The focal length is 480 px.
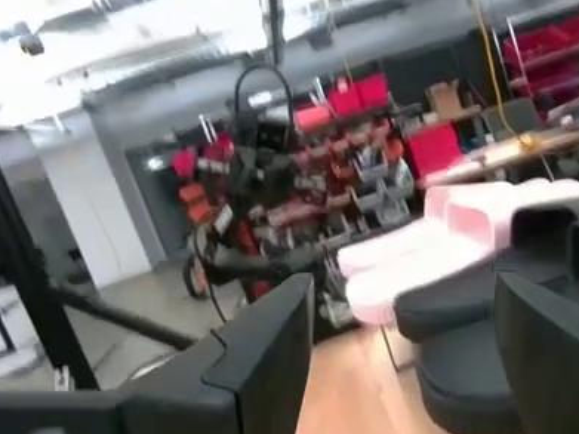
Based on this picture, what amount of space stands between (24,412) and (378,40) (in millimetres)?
5586

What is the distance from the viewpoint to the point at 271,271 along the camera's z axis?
2.670 ft

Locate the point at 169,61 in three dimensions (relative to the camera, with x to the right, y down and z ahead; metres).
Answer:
(-1.276, -1.685, 5.347)

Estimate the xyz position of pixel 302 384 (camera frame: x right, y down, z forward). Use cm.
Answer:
(0.3, 3.3, 9.4)

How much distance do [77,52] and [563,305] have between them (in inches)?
218.14

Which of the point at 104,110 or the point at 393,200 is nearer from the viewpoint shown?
the point at 393,200

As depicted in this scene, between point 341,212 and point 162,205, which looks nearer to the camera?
point 341,212

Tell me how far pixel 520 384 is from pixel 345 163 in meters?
2.320

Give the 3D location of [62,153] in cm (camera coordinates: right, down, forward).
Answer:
(-248.9, -71.2, 566.0)

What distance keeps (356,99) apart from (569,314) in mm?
2352

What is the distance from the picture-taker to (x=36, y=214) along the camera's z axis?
18.718 ft

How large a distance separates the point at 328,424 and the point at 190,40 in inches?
200.06

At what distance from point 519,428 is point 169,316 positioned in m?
4.704

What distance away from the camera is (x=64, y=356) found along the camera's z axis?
76.2 centimetres

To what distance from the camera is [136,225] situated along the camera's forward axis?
18.759 ft

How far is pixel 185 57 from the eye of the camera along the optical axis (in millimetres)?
5272

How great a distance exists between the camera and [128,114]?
5.526m

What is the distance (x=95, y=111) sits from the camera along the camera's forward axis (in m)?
5.553

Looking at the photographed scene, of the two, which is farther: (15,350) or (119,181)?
(119,181)

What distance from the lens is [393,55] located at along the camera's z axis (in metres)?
5.170

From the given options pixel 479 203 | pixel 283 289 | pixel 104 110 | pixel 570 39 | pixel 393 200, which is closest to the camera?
pixel 283 289

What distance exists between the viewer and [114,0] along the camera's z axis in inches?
169.57

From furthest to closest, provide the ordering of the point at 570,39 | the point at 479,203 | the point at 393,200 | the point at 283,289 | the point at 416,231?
the point at 570,39
the point at 393,200
the point at 416,231
the point at 479,203
the point at 283,289
